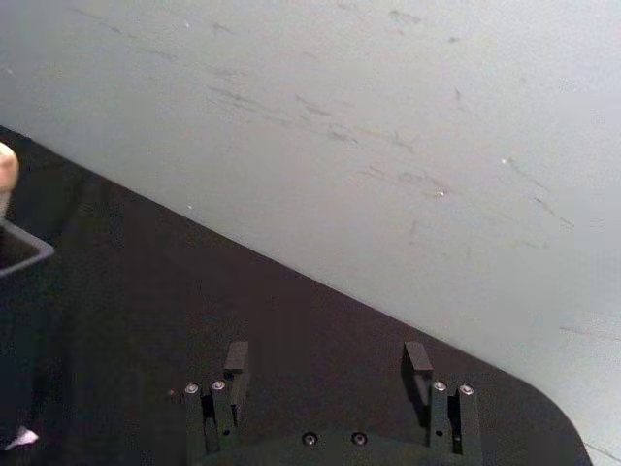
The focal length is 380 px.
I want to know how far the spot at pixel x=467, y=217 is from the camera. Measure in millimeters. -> roughly 389 millimeters
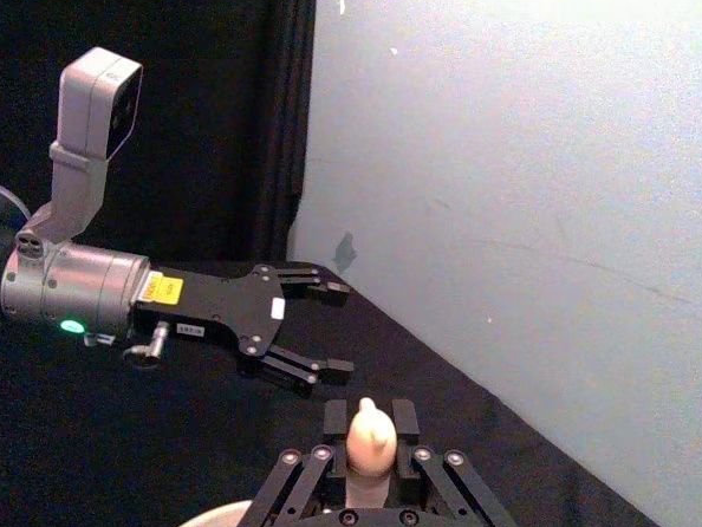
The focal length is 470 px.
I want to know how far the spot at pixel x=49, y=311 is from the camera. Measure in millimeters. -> roughly 284 millimeters
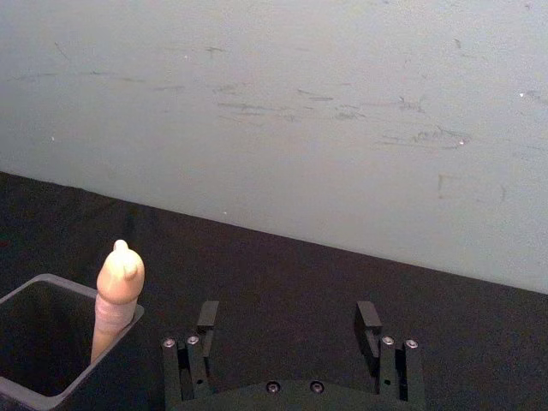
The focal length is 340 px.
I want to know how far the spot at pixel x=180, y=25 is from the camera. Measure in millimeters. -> roughly 379 millimeters
